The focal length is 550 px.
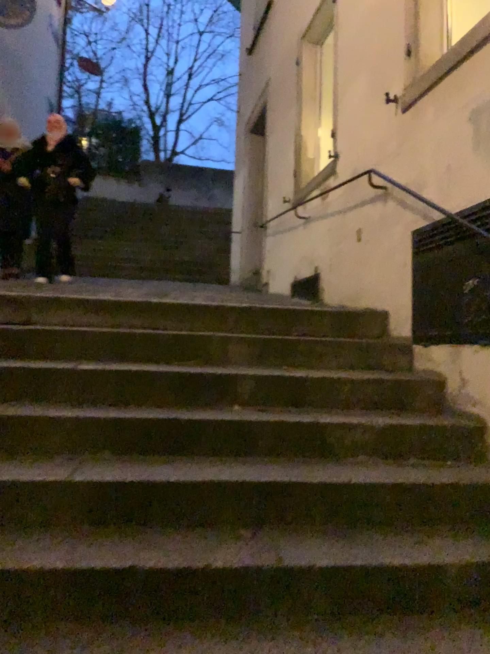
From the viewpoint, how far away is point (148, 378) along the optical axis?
2.51m

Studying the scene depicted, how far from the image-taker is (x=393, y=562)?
168cm

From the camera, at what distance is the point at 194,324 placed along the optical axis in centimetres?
304

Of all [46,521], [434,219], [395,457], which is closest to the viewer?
[46,521]

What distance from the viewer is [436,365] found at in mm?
2639

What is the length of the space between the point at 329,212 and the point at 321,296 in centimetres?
66

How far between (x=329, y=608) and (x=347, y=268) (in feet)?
8.42

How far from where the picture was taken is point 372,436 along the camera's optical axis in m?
2.31

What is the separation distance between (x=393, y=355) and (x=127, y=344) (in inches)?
54.5

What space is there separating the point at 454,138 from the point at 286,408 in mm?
1499

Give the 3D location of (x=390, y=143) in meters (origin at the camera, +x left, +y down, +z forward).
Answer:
(-0.87, -1.05, 3.26)

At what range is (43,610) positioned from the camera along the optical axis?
58.7 inches

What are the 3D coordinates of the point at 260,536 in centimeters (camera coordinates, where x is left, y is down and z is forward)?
(-5, 70, 177)

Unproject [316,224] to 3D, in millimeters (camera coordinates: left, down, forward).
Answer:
(-604, -792, 4559)

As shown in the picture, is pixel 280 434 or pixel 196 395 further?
pixel 196 395

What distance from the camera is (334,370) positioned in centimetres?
266

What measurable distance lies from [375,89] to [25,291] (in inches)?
97.8

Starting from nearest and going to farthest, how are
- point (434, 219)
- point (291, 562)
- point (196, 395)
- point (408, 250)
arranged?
point (291, 562) < point (196, 395) < point (434, 219) < point (408, 250)

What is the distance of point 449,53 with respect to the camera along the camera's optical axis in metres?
2.63

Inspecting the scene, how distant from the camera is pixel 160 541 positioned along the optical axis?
5.53ft

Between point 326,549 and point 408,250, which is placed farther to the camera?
point 408,250

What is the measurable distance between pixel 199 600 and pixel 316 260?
331cm

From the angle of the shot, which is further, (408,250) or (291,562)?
(408,250)
